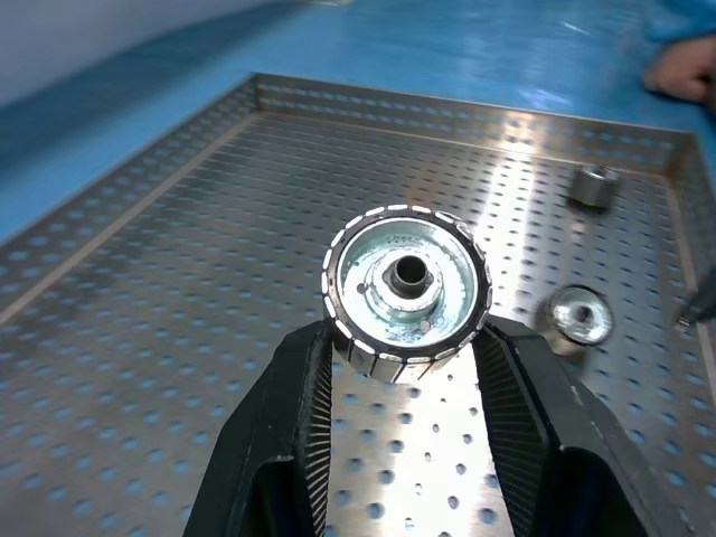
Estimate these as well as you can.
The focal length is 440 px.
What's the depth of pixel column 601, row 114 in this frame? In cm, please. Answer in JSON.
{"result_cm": 45.8}
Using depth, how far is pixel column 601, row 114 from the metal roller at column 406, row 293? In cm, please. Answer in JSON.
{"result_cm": 47.1}
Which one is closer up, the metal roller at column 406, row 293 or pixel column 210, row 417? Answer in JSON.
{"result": "metal roller at column 406, row 293"}
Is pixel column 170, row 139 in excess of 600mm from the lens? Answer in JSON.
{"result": false}
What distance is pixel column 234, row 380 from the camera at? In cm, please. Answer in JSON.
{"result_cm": 23.8}
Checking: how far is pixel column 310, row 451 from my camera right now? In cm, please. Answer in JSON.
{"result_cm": 6.6}
